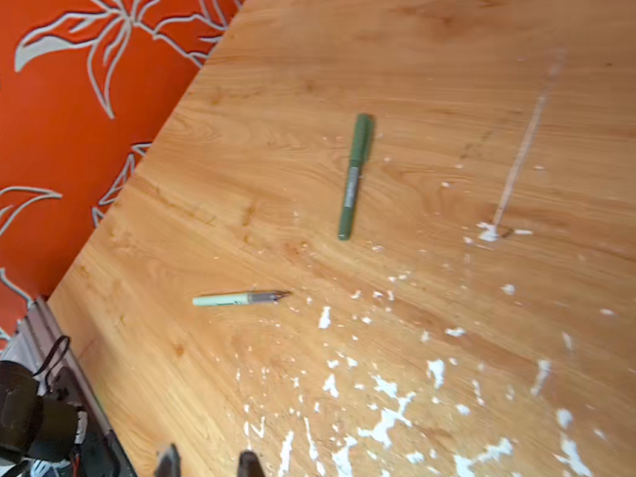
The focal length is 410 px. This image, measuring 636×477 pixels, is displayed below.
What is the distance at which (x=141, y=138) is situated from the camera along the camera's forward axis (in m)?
0.718

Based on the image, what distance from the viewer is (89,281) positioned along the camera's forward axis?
582 mm

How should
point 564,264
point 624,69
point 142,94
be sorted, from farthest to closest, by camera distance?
point 142,94, point 624,69, point 564,264

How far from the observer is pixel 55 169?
610 millimetres

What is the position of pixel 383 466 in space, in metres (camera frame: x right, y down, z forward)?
(0.041, 0.149, 0.305)

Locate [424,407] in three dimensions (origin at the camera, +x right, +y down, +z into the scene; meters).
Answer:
(0.069, 0.111, 0.313)

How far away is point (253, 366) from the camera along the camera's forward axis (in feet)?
1.260

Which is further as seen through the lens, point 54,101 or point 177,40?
point 177,40

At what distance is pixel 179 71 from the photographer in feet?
2.443

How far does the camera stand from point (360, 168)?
0.438 m

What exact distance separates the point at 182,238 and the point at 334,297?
0.800 feet

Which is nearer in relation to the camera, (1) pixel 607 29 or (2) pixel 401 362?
(2) pixel 401 362

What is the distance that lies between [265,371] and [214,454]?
0.085 metres

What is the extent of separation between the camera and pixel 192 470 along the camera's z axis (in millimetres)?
359

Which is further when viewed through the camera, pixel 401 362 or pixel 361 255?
pixel 361 255

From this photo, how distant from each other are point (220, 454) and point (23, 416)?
0.671 ft

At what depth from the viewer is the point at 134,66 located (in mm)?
674

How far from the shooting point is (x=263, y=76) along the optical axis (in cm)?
61.3

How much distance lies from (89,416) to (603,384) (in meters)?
0.473

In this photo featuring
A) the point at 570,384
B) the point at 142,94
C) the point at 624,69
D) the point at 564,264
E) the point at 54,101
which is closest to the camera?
the point at 570,384

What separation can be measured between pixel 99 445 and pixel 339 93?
1.559 ft

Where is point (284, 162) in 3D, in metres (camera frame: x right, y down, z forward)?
(-0.044, -0.086, 0.499)

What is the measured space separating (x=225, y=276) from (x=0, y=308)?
47.5 centimetres
